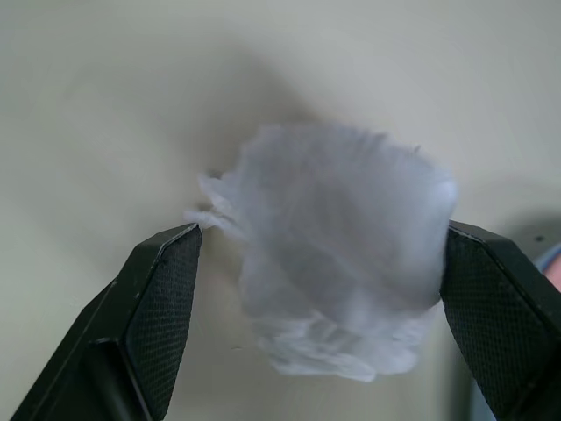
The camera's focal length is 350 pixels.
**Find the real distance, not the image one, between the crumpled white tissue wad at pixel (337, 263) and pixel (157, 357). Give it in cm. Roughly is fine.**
4 centimetres.

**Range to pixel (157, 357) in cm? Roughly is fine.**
7 centimetres.

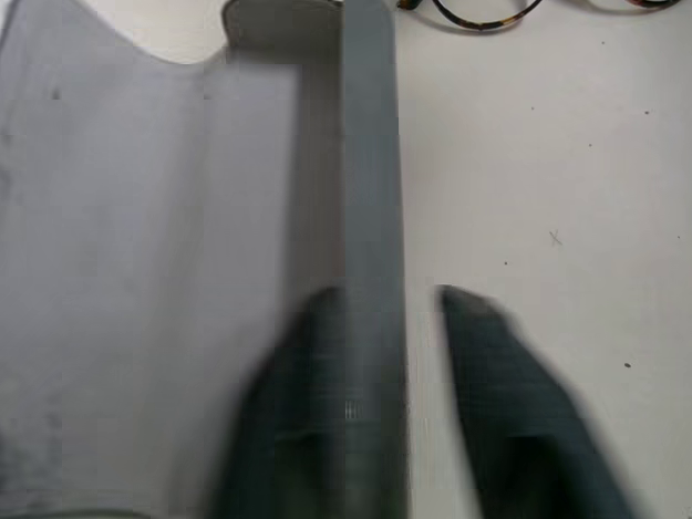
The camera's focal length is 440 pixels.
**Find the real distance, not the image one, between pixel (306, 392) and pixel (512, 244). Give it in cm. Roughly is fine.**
9 centimetres.

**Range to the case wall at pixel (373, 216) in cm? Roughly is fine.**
11 centimetres.

